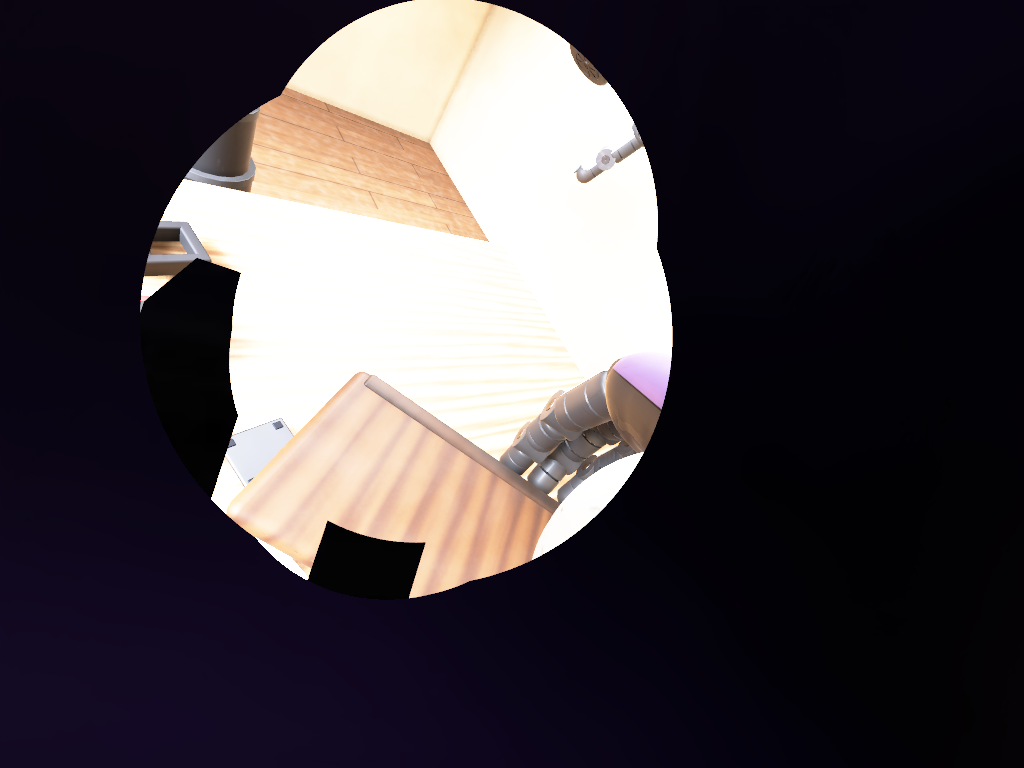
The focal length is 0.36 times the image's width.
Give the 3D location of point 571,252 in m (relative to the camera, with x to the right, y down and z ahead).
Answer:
(0.324, -0.716, 2.154)

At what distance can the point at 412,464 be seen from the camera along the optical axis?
273 millimetres

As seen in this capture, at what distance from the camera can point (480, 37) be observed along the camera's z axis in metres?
2.46

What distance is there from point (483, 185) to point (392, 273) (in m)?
2.22

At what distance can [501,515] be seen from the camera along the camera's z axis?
292 mm

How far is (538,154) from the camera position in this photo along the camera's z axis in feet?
7.35

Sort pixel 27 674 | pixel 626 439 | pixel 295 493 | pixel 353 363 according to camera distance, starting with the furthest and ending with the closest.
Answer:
pixel 353 363
pixel 295 493
pixel 626 439
pixel 27 674

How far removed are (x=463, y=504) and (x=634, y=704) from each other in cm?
27.2

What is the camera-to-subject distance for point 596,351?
2.11 meters

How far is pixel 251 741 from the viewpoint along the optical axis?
15 mm

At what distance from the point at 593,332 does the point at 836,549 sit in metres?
2.15

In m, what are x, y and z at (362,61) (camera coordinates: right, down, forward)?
(-0.866, -1.869, 2.294)

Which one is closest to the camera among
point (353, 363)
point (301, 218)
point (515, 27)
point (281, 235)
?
point (353, 363)

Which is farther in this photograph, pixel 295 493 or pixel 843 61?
pixel 295 493

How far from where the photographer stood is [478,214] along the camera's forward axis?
8.630ft

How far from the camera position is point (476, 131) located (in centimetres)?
256.4

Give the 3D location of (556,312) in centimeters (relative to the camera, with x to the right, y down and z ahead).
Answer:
(25.5, -40.9, 226.7)

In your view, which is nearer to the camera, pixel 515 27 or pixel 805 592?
pixel 805 592

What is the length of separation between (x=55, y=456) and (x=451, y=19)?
3164 millimetres

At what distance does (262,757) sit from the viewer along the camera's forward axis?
0.01 metres

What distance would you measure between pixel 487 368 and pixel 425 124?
2.85 metres

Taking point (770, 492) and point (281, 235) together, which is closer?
point (770, 492)

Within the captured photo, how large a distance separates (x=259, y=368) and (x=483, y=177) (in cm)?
251.0
